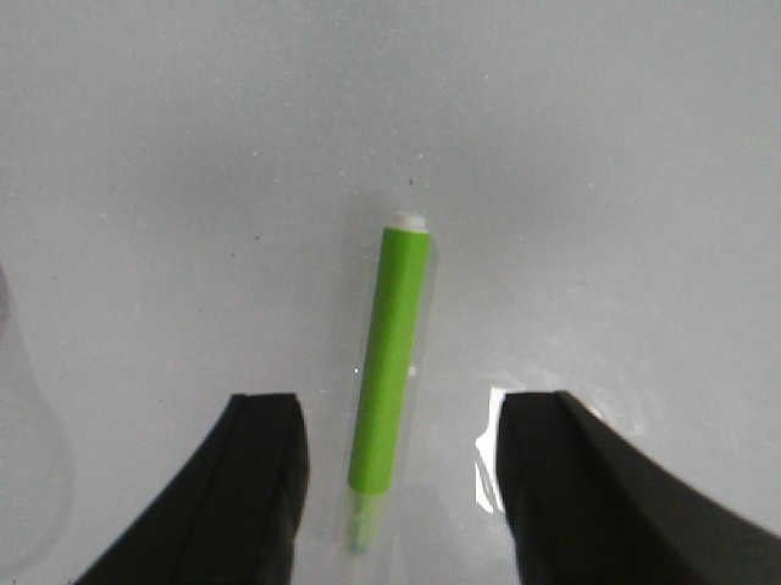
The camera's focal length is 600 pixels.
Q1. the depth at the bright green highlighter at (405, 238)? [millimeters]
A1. 199

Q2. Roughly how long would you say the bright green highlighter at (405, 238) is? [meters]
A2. 0.13

